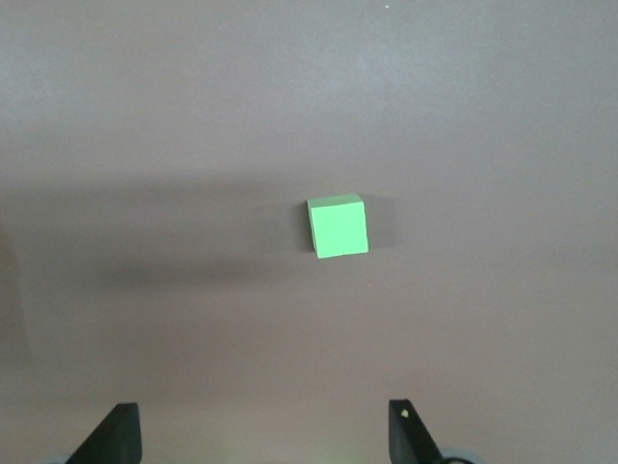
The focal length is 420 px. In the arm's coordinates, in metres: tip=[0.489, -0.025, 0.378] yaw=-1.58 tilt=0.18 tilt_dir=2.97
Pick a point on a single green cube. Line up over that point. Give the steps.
Single green cube: at (337, 225)
Where the gripper would land: (290, 210)
Gap right in the picture ≈ 0.054 m
Gap up in the picture ≈ -0.007 m
Picture right, in the arm's axes = (cos(yaw), sin(yaw)) = (cos(-1.58), sin(-1.58)) = (-0.009, -1.000)
Picture up, in the arm's axes = (-sin(yaw), cos(yaw)) = (1.000, -0.009)
Move = gap right * picture right + gap up * picture up = 0.054 * (-0.009, -1.000) + (-0.007) * (1.000, -0.009) = (-0.007, -0.054) m
New position = tip + move = (0.489, -0.025) + (-0.007, -0.054) = (0.482, -0.079) m
Length of the move = sqrt((-0.007)^2 + (-0.054)^2) = 0.054 m
Lined up already (within 0.02 m)? 0.054 >= 0.02, so no
